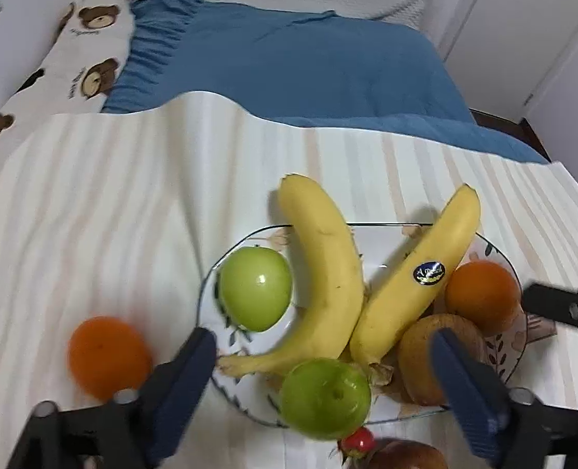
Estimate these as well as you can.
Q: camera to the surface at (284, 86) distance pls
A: approximately 32.7 in
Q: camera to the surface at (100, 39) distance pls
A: approximately 29.3 in
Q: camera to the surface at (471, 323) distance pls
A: approximately 7.1 in
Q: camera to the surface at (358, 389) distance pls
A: approximately 6.2 in
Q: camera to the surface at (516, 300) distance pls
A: approximately 7.2 in
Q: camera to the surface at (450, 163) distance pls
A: approximately 12.4 in
